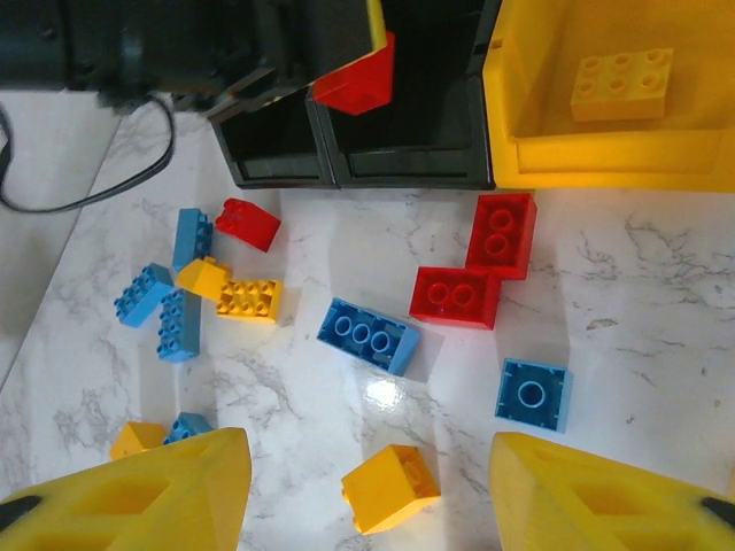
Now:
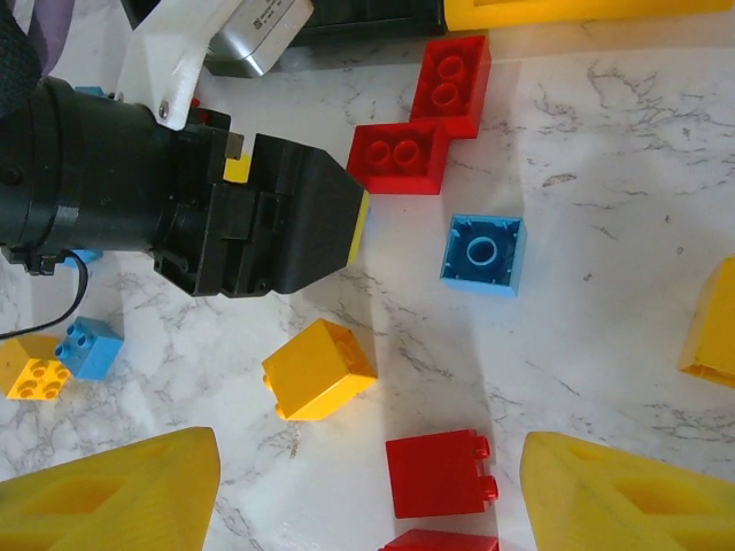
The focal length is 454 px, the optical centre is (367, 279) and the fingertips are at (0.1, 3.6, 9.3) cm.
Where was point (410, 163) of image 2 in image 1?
[466, 305]
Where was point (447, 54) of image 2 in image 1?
[497, 207]
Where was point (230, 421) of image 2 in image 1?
[311, 520]
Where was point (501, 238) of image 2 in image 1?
[548, 384]
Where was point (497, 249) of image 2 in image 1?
[545, 394]
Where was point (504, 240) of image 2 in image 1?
[551, 387]
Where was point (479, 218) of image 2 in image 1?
[528, 363]
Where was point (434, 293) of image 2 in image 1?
[490, 421]
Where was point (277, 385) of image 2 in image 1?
[354, 500]
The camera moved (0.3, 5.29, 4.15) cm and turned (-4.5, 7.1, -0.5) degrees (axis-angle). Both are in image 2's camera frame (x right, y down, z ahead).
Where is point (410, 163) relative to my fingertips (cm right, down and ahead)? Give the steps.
In image 1: (466, 305)
Lens distortion: small
With the camera's turn undone = (466, 305) rotated by (4.5, -7.1, 0.5) degrees = (408, 270)
Shift in y = 270 − 163 = 107 px
Pixels from centre = 270 − 279 = -9 px
Depth = (focal length × move down − pixels from centre × move ahead) / shift = (454 × 5.29 − (-9) × 4.15) / 107 = (2401.66 − (-37.35)) / 107 = 2439.01 / 107 = 22.8 cm
Right of the camera = (x − centre x) × depth / focal length = (410 − 367) × 22.8 / 454 = 2.2 cm
Down from the camera = (y − centre y) × depth / focal length = (163 − 279) × 22.8 / 454 = -5.8 cm
From the fingertips = (right, down, depth) − fingertips = (2.2, -5.8, 22.8) − (0.1, 3.6, 9.3) = (2.1, -9.4, 13.5) cm
Would the fingertips close on that exact spot? no
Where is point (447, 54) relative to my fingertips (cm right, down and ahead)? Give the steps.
In image 1: (497, 207)
Lens distortion: small
With the camera's turn undone = (497, 207) rotated by (4.5, -7.1, 0.5) degrees = (440, 173)
Shift in y = 173 − 54 = 119 px
Pixels from centre = 173 − 279 = -106 px
Depth = (focal length × move down − pixels from centre × move ahead) / shift = (454 × 5.29 − (-106) × 4.15) / 119 = (2401.66 − (-439.9)) / 119 = 2841.56 / 119 = 23.9 cm
Right of the camera ≈ 4.3 cm
Down from the camera ≈ -12.0 cm
From the fingertips = (right, down, depth) − fingertips = (4.3, -12.0, 23.9) − (0.1, 3.6, 9.3) = (4.2, -15.6, 14.6) cm
Would the fingertips close on that exact spot? no
